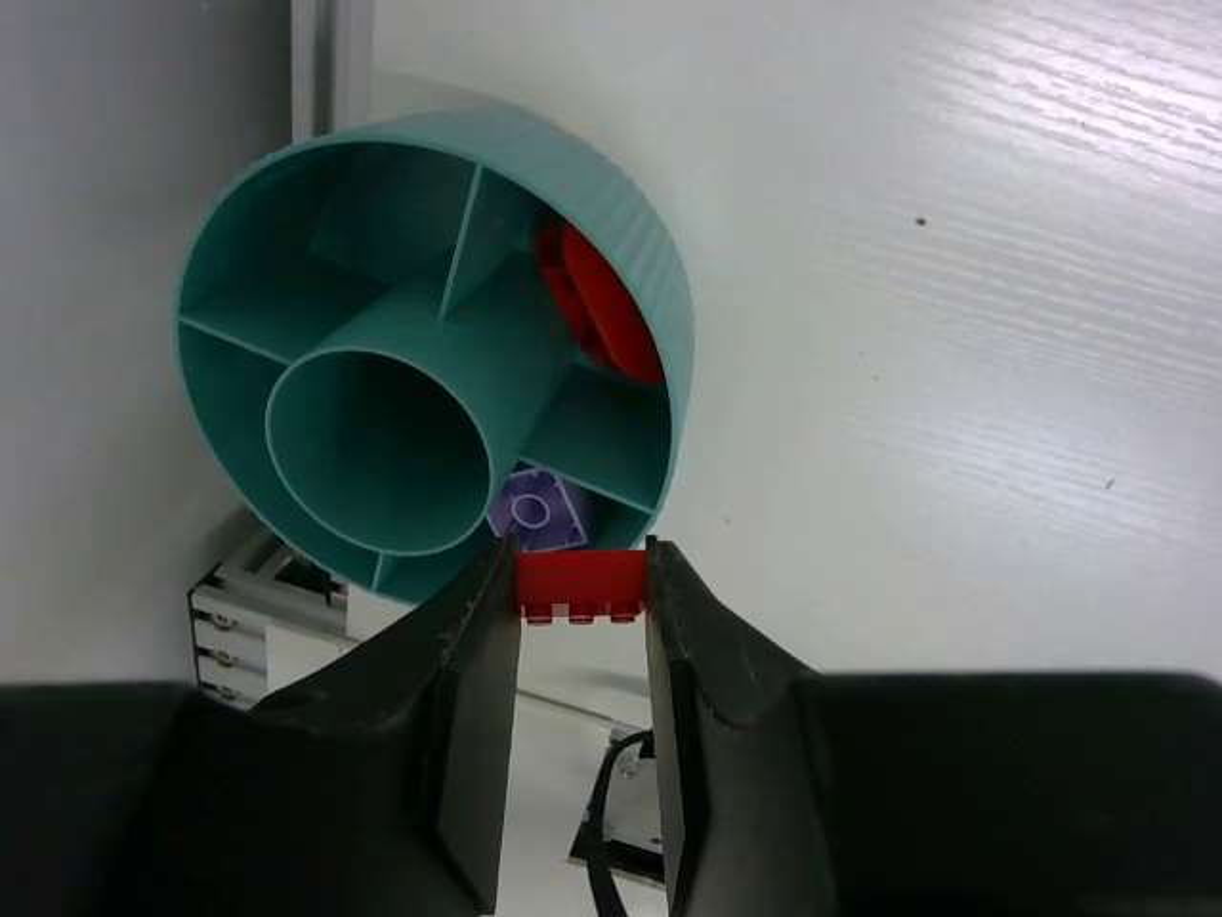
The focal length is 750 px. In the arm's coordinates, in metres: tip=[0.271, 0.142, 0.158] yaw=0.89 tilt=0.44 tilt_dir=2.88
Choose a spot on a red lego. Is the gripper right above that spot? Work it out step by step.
Red lego: at (583, 591)
Spot straight below the gripper: (584, 552)
Gap right in the image ≈ 0.003 m
Gap up in the image ≈ 0.003 m
Image right, in the arm's axes = (cos(yaw), sin(yaw)) = (cos(0.89), sin(0.89)) = (0.629, 0.777)
Image up, in the arm's axes = (-sin(yaw), cos(yaw)) = (-0.777, 0.629)
Move = gap right × image right + gap up × image up = 0.003 × (0.629, 0.777) + 0.003 × (-0.777, 0.629) = (0.000, 0.004) m
Target = tip + move = (0.271, 0.142) + (0.000, 0.004) = (0.271, 0.146) m
Length of the move = √(0.000² + 0.004²) = 0.004 m
Lined up (within 0.02 m)? 0.004 < 0.02, so yes
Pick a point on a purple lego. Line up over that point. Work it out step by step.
Purple lego: at (531, 505)
Spot straight below the gripper: (584, 552)
Gap right in the image ≈ -0.038 m
Gap up in the image ≈ -0.039 m, after correcting for the viewing angle (in raw pixels, the point is above the landing spot)
Image right, in the arm's axes = (cos(yaw), sin(yaw)) = (cos(0.89), sin(0.89)) = (0.629, 0.777)
Image up, in the arm's axes = (-sin(yaw), cos(yaw)) = (-0.777, 0.629)
Move = gap right × image right + gap up × image up = -0.038 × (0.629, 0.777) + (-0.039) × (-0.777, 0.629) = (0.006, -0.054) m
Target = tip + move = (0.271, 0.142) + (0.006, -0.054) = (0.277, 0.088) m
Length of the move = √(0.006² + (-0.054)²) = 0.054 m
Lined up to begin with (within 0.02 m)? 0.054 ≥ 0.02, so no
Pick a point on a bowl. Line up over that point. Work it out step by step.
Bowl: at (640, 287)
Spot straight below the gripper: (584, 552)
Gap right in the image ≈ 0.002 m
Gap up in the image ≈ 0.039 m
Image right, in the arm's axes = (cos(yaw), sin(yaw)) = (cos(0.89), sin(0.89)) = (0.629, 0.777)
Image up, in the arm's axes = (-sin(yaw), cos(yaw)) = (-0.777, 0.629)
Move = gap right × image right + gap up × image up = 0.002 × (0.629, 0.777) + 0.039 × (-0.777, 0.629) = (-0.029, 0.026) m
Target = tip + move = (0.271, 0.142) + (-0.029, 0.026) = (0.242, 0.168) m
Length of the move = √((-0.029)² + 0.026²) = 0.039 m
Lined up to begin with (within 0.02 m)? 0.039 ≥ 0.02, so no
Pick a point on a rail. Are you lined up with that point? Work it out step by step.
Rail: at (329, 79)
Spot straight below the gripper: (584, 552)
Gap right in the image ≈ -0.145 m
Gap up in the image ≈ 0.087 m
Image right, in the arm's axes = (cos(yaw), sin(yaw)) = (cos(0.89), sin(0.89)) = (0.629, 0.777)
Image up, in the arm's axes = (-sin(yaw), cos(yaw)) = (-0.777, 0.629)
Move = gap right × image right + gap up × image up = -0.145 × (0.629, 0.777) + 0.087 × (-0.777, 0.629) = (-0.159, -0.058) m
Target = tip + move = (0.271, 0.142) + (-0.159, -0.058) = (0.112, 0.084) m
Length of the move = √((-0.159)² + (-0.058)²) = 0.169 m
Lined up (within 0.02 m)? 0.169 ≥ 0.02, so no
